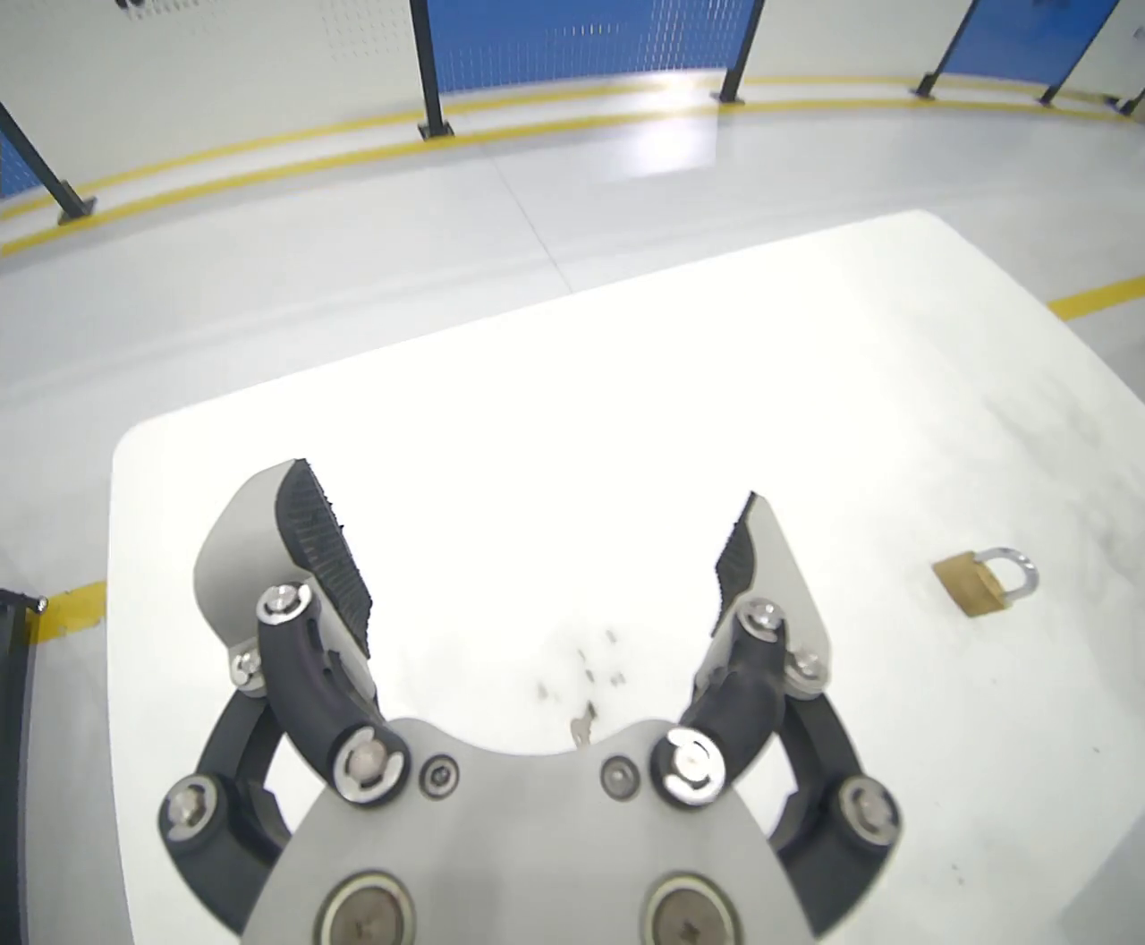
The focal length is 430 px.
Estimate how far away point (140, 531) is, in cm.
31.0
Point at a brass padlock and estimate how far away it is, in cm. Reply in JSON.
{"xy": [963, 575], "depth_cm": 29.3}
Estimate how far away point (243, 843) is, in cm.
6.3
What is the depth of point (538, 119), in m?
1.818
